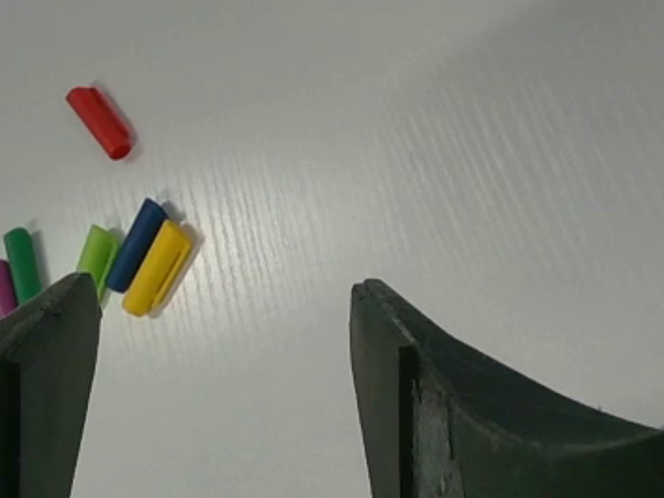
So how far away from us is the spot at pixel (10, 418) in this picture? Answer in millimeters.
97 mm.
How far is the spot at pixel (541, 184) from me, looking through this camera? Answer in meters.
0.255 m.
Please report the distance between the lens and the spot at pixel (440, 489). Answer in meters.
0.080 m.
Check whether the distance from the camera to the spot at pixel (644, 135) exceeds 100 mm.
Yes.
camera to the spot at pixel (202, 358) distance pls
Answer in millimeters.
298 mm.
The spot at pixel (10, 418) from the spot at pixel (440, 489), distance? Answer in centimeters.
5.7 cm.
